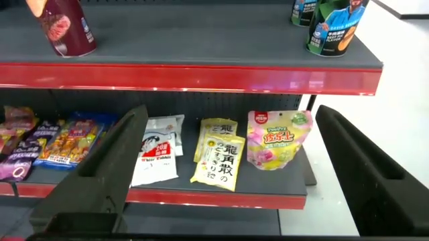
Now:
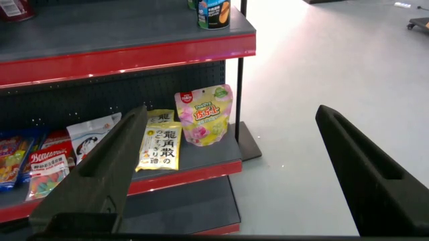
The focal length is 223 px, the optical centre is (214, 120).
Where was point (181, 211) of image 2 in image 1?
[222, 226]
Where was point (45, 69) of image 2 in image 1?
[137, 76]
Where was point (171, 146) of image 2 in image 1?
[231, 163]
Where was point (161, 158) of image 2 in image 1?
[218, 175]
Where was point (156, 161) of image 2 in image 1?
[213, 176]
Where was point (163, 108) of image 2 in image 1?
[227, 118]
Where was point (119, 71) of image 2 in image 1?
[210, 89]
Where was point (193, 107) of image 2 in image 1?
[265, 129]
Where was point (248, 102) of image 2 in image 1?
hidden
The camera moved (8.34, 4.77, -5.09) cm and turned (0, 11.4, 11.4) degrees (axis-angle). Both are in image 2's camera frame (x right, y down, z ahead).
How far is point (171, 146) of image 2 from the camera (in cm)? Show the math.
In image 1: (231, 163)
Lens distortion: small
Without the rotation = (231, 163) rotated by (0, -11.4, -11.4) degrees = (195, 163)
Disparity in x = 195 - 171 = 24 px
Pixels from centre = 195 - 214 = -19 px
Depth = (focal length * move right - pixels from centre * move ahead) / disparity = (223 * 8.34 - (-19) * (-5.09)) / 24 = (1859.82 - 96.71) / 24 = 1763.11 / 24 = 73.5 cm
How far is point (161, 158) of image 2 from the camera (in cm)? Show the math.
In image 1: (218, 175)
Lens distortion: small
Without the rotation = (218, 175) rotated by (0, -11.4, -11.4) degrees = (185, 178)
Disparity in x = 185 - 161 = 24 px
Pixels from centre = 185 - 214 = -29 px
Depth = (focal length * move right - pixels from centre * move ahead) / disparity = (223 * 8.34 - (-29) * (-5.09)) / 24 = (1859.82 - 147.61) / 24 = 1712.21 / 24 = 71.3 cm
